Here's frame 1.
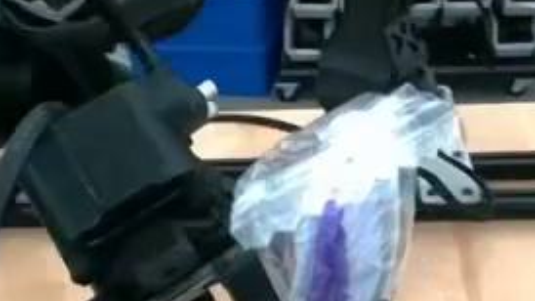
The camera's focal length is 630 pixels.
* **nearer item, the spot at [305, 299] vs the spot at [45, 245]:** the spot at [305, 299]
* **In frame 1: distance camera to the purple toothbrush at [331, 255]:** 3.3 inches
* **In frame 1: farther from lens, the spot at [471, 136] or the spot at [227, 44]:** the spot at [227, 44]
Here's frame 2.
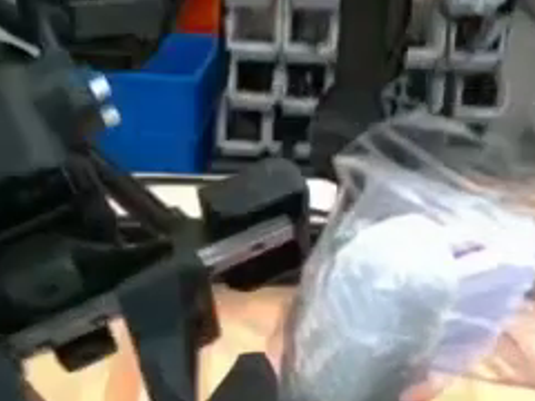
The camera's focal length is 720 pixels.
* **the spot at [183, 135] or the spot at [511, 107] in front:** the spot at [183, 135]
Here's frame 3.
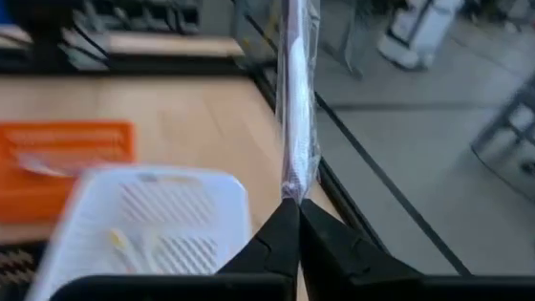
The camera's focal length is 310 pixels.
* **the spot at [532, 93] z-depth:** 83.8 inches
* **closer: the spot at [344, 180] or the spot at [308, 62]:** the spot at [308, 62]
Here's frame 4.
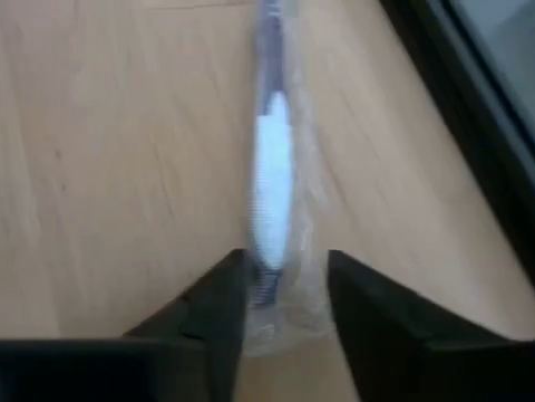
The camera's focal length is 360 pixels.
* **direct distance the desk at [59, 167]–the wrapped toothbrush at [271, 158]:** 2.2 inches
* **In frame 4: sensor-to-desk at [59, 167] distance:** 3.4 inches
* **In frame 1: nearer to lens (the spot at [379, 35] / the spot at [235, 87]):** the spot at [379, 35]
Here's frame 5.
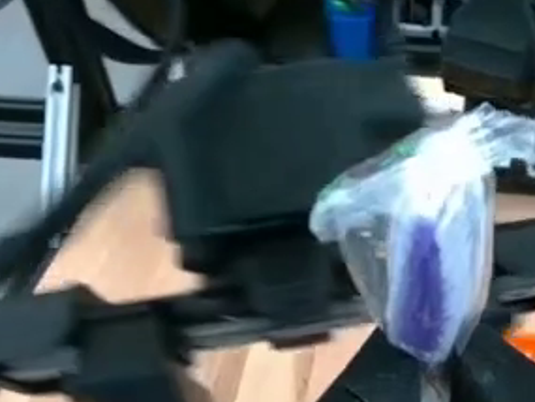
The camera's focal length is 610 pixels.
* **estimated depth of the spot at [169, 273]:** 19.9 inches
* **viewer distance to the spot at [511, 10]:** 16.4 inches
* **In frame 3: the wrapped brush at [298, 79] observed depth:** 4.7 inches
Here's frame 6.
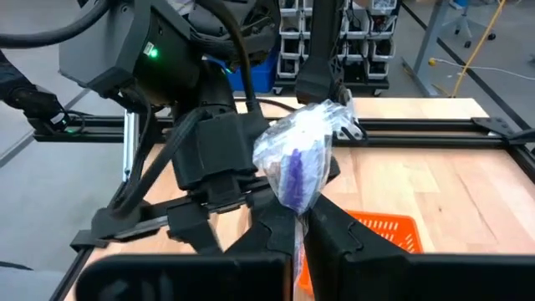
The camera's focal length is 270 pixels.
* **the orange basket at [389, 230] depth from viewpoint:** 14.9 inches
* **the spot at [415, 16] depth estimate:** 130.2 inches
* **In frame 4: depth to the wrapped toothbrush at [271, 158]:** 4.2 inches
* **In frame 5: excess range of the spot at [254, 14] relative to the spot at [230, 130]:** 1.9 inches
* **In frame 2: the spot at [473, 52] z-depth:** 85.3 inches
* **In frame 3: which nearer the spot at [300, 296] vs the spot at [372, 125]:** the spot at [300, 296]
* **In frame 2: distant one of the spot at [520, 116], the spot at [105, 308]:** the spot at [520, 116]
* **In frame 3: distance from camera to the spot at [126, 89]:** 21.2 inches
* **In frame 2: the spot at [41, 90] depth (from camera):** 7.8 inches
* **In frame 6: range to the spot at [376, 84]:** 84.6 inches
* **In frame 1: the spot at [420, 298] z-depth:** 19.1 inches
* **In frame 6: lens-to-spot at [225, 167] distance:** 6.3 inches
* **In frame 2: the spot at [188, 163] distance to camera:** 87.1 inches
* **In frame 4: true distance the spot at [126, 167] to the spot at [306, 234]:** 2.1 inches
